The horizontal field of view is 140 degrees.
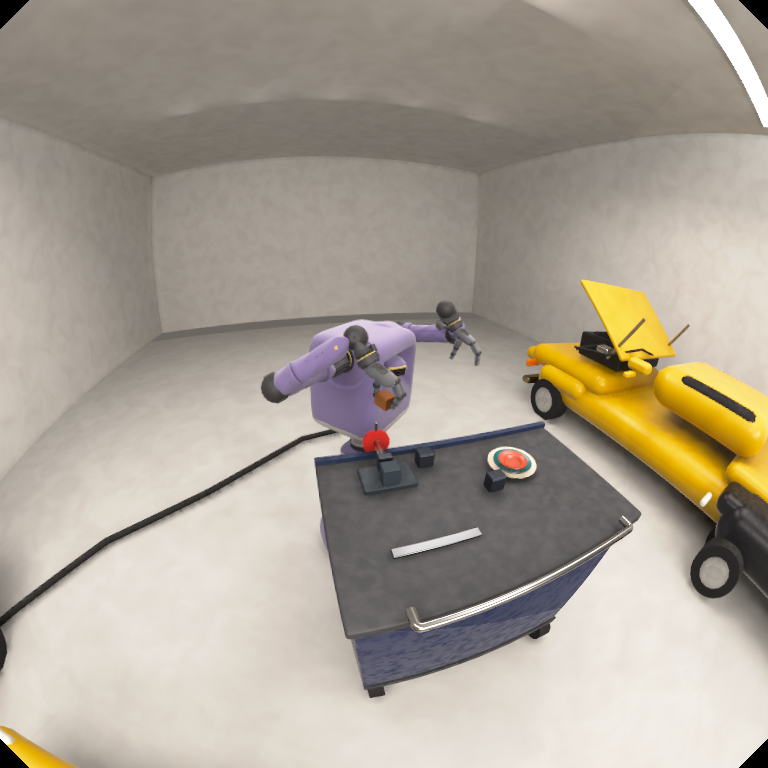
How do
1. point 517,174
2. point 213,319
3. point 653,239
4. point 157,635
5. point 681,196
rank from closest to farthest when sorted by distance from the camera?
point 157,635 < point 681,196 < point 653,239 < point 517,174 < point 213,319

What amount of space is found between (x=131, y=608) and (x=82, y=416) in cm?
341.7

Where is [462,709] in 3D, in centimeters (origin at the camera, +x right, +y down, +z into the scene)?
(35.8, 148.5, 85.0)

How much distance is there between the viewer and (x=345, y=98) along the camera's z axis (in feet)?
11.16

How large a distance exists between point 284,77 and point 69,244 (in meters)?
4.16

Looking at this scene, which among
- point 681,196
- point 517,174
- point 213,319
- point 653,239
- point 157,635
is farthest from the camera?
point 213,319

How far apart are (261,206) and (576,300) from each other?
24.405ft

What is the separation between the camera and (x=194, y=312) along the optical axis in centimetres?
710.4

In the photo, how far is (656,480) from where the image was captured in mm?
2165

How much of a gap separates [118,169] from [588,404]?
29.210 ft

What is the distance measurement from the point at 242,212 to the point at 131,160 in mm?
3183

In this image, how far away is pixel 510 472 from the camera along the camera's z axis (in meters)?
1.00

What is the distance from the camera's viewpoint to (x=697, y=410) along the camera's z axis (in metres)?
1.60

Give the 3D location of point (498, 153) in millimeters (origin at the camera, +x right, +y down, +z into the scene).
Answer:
(2609, -5252, 5505)

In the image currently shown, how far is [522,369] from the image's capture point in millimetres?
4798

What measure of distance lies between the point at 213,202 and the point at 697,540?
10103mm

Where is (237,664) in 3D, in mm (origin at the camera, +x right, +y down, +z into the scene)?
(-729, 1397, 1002)

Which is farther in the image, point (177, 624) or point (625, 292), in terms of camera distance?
point (625, 292)

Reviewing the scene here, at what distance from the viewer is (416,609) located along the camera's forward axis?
0.59 metres

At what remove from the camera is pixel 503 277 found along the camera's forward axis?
739.8 cm

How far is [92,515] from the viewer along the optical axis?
1634mm

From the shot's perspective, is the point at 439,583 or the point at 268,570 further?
the point at 268,570

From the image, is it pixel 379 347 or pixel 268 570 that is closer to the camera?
pixel 379 347
